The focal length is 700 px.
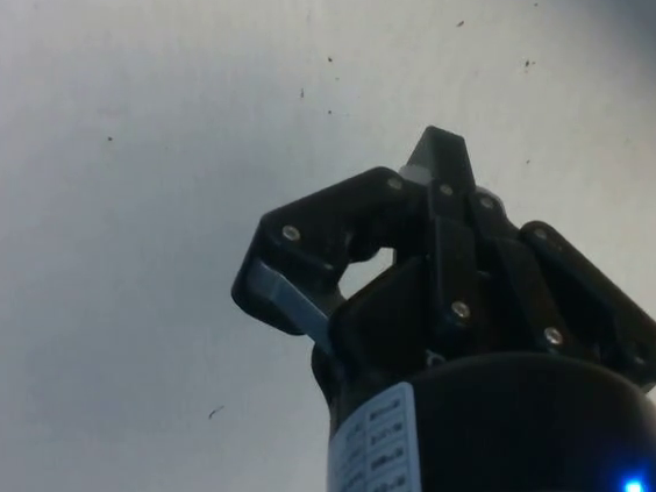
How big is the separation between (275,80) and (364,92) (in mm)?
51

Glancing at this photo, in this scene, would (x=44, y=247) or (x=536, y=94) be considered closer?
(x=536, y=94)

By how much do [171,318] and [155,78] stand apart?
16.1cm

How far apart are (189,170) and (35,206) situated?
0.320ft

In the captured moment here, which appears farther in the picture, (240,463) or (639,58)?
(240,463)

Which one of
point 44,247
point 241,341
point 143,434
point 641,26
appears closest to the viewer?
point 641,26

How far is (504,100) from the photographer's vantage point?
406 mm

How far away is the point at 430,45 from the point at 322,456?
313mm

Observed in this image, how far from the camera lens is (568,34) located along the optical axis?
38.8cm

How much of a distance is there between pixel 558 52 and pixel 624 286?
168mm

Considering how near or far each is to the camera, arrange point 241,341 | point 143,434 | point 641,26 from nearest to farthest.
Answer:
point 641,26
point 241,341
point 143,434

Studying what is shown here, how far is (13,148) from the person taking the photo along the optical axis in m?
0.42

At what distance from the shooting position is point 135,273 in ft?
1.51

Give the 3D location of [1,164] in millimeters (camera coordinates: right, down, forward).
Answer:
(-191, -48, 424)

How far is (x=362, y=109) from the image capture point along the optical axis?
408 millimetres

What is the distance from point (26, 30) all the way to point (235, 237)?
0.529ft

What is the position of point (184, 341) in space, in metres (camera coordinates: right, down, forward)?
(-0.098, 0.065, 0.485)

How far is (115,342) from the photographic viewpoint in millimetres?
486

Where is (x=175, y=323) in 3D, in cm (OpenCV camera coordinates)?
(-10.3, 5.3, 47.8)

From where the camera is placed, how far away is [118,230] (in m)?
0.45

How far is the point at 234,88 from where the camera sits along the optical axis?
402 millimetres

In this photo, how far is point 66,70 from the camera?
398 mm
